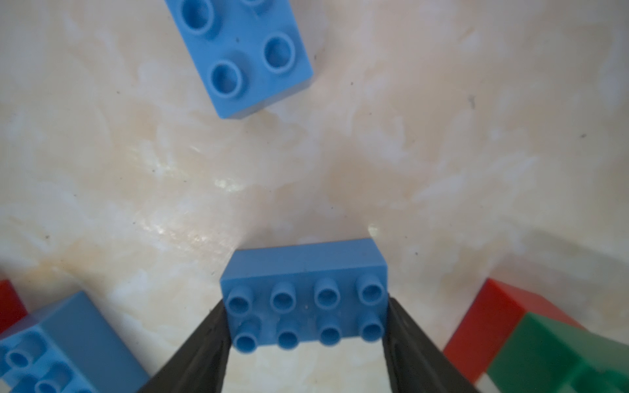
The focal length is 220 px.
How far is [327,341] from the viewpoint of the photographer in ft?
0.276

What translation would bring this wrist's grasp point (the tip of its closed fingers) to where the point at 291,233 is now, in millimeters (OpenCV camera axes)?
(-8, -33, 3)

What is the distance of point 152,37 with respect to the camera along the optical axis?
79 mm

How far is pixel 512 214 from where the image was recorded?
0.099 m

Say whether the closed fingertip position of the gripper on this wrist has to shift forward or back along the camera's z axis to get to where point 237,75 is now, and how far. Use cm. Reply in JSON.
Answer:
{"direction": "back", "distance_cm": 3.3}

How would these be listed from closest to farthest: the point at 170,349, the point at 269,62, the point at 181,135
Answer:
the point at 269,62, the point at 181,135, the point at 170,349

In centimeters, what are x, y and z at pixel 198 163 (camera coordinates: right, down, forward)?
(-4.5, -1.0, 9.0)

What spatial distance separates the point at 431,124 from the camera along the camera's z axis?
0.291 feet

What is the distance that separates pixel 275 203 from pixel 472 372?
0.382 feet

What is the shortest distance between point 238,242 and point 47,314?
0.080 metres

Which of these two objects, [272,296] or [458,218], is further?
[458,218]

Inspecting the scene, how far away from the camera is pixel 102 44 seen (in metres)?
0.079

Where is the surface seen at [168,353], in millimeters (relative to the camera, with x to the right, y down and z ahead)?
(-72, 79, 113)

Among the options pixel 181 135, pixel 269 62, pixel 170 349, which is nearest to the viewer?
pixel 269 62

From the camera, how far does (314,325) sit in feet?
0.283

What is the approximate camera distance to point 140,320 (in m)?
0.108

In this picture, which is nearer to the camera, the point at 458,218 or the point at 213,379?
the point at 213,379

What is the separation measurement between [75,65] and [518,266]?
204 mm

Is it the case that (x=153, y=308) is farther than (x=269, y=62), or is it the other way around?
(x=153, y=308)

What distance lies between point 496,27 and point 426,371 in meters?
0.111

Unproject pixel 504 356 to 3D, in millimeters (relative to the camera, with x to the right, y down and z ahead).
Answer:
(82, 65, 92)

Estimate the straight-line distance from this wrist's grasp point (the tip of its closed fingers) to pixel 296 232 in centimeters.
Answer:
3.4

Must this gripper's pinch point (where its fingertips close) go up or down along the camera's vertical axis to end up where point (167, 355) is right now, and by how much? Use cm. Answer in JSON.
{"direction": "down", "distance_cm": 2.9}

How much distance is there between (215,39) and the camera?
2.50 inches

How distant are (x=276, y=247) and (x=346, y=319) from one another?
0.130 feet

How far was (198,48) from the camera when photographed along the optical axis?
6.4 cm

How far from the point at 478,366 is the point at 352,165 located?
10.3 centimetres
